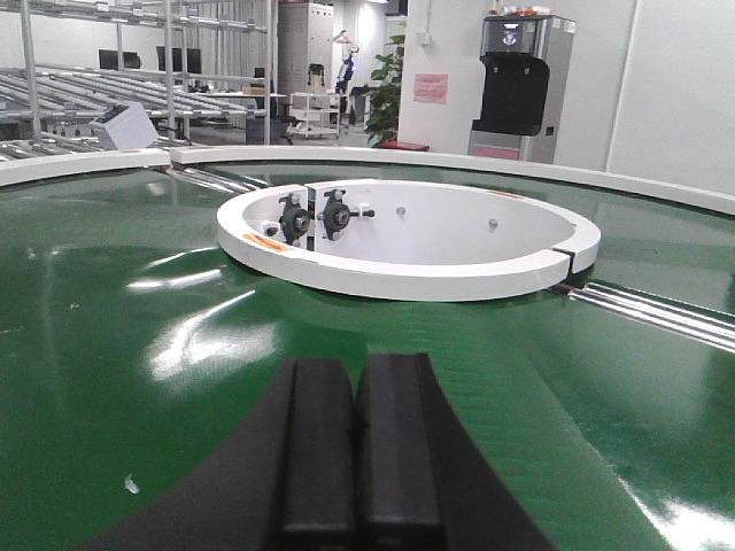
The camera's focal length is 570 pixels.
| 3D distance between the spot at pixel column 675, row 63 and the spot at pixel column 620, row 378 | 3.198 metres. |
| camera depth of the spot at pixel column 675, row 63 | 3.125 metres. |
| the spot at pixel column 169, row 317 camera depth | 0.580 metres. |
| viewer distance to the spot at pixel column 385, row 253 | 1.205 metres. |
